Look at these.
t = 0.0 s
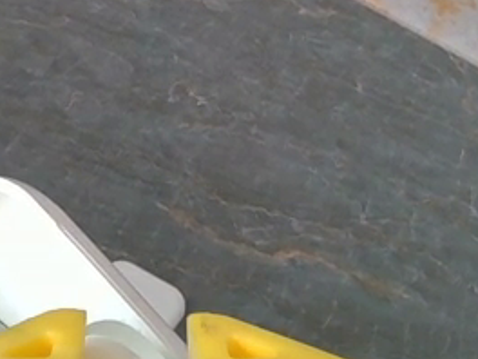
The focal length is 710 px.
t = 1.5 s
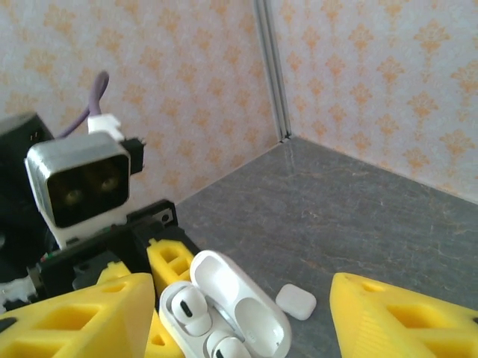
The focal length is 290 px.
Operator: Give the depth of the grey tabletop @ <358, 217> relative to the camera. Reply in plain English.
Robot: 58.3 centimeters.
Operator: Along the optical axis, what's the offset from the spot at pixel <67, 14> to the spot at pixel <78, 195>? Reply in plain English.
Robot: My estimate is -42.7 centimeters.
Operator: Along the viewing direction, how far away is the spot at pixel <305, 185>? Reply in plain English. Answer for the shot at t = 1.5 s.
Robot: 70.7 centimeters from the camera.
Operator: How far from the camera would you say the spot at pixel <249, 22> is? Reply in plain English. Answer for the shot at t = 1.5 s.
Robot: I'd say 79.1 centimeters.
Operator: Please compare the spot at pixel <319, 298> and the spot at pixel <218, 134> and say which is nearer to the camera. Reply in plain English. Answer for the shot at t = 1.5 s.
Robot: Going with the spot at pixel <319, 298>.
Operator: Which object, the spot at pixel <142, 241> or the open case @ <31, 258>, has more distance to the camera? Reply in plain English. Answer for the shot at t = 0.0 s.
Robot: The spot at pixel <142, 241> sits farther back.
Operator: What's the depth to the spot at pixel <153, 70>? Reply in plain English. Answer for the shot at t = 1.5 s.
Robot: Close to 70.0 centimeters.
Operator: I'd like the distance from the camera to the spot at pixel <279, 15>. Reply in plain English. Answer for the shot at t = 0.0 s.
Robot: Depth: 69.1 centimeters.
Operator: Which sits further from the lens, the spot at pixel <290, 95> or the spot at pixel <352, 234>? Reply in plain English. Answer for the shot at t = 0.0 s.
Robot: That's the spot at pixel <290, 95>.
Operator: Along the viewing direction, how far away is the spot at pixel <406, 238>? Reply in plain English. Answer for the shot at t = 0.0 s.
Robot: Roughly 52.1 centimeters from the viewpoint.
